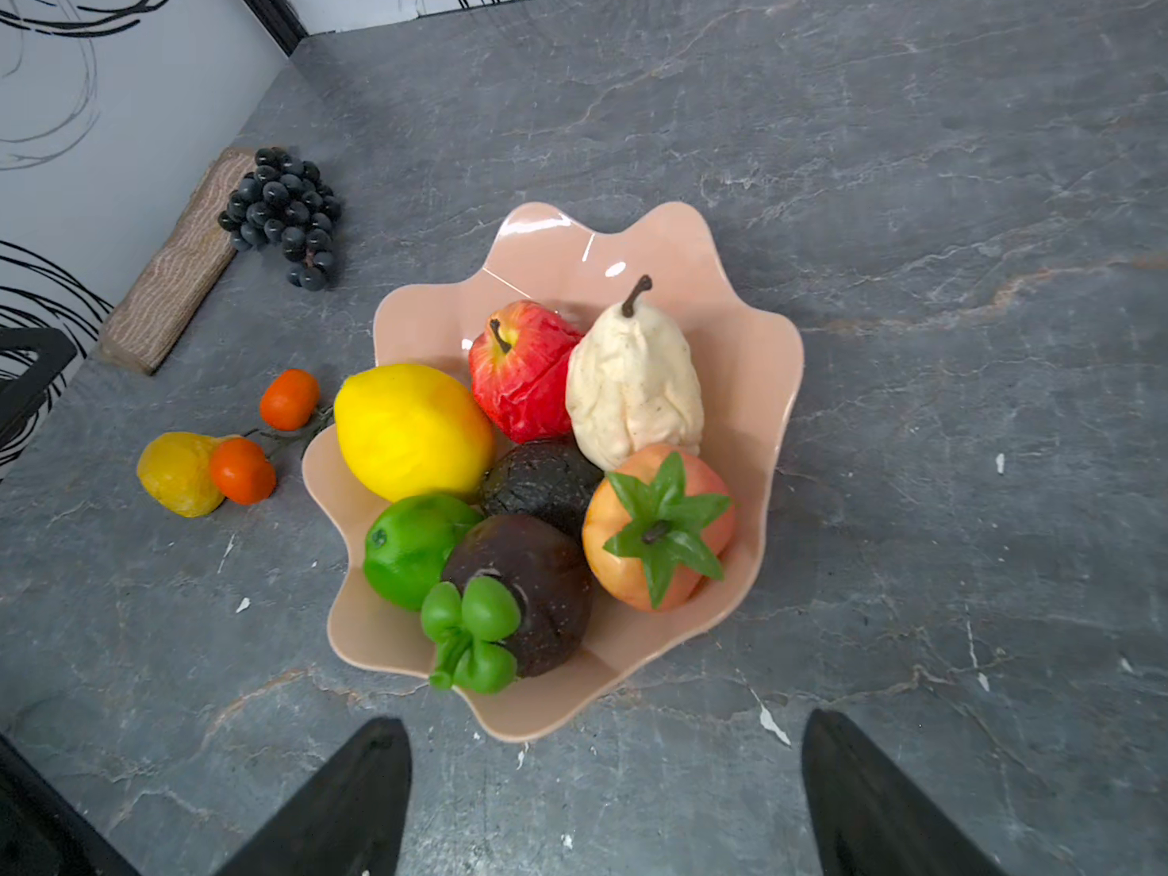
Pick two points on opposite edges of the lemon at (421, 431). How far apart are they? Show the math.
Physical size ≈ 7.4 cm
Opposite edges: (337, 436), (492, 428)
Apparent size = √((492 − 337)² + (436 − 428)²) = 155 px
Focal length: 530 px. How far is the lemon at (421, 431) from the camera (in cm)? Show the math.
Depth = focal length × physical size / apparent size = 530 × 7.4 / 155 = 25.3 cm
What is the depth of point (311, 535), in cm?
35.5
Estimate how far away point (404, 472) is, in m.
0.25
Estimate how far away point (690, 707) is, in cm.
24.3
